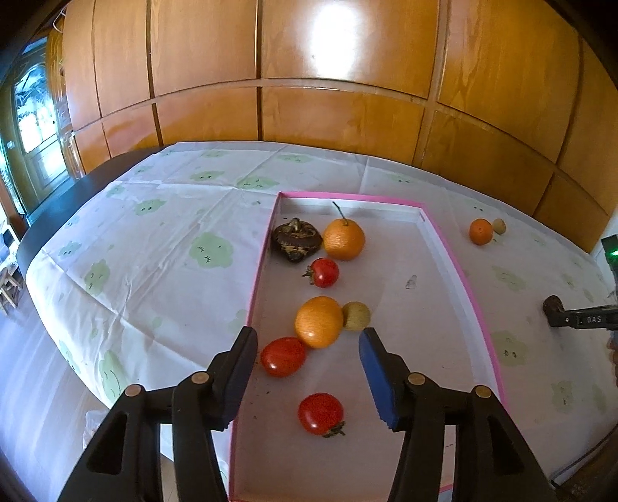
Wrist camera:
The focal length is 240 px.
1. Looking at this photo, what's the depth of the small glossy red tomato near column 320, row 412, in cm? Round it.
12
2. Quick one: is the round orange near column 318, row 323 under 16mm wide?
No.
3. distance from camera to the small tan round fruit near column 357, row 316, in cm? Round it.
17
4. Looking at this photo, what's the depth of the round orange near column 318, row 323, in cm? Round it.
15
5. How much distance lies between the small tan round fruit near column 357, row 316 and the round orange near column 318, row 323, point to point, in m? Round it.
0.03
